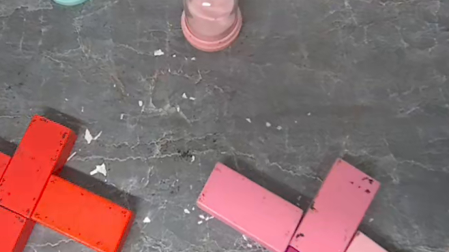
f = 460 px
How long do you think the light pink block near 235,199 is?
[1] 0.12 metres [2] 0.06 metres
2

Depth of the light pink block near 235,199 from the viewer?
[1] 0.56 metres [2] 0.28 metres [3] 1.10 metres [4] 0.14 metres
2

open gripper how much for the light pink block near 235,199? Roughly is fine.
0.03 metres.

